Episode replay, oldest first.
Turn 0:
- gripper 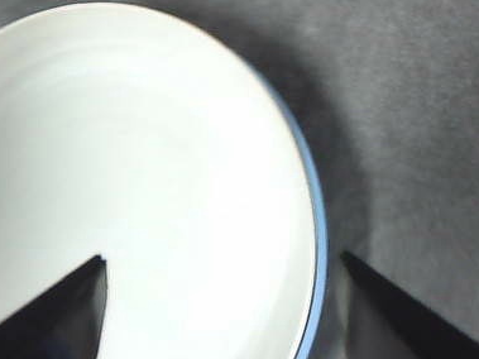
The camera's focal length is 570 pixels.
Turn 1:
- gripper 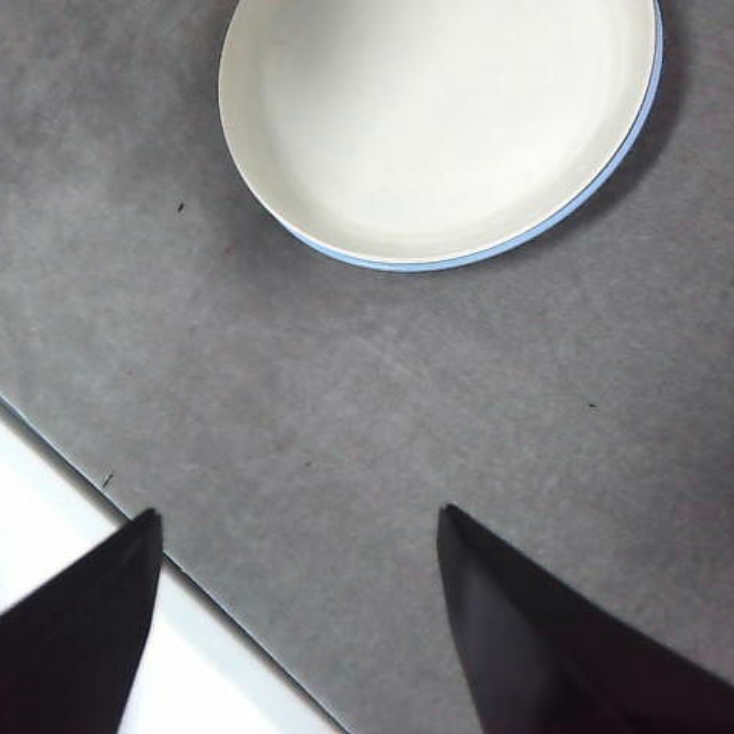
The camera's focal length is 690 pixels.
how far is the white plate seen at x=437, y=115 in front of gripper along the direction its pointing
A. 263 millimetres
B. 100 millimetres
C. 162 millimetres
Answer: A.
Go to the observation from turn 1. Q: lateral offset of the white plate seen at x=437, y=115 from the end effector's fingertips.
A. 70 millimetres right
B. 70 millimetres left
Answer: A.
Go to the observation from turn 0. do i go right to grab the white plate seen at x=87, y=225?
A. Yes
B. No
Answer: B.
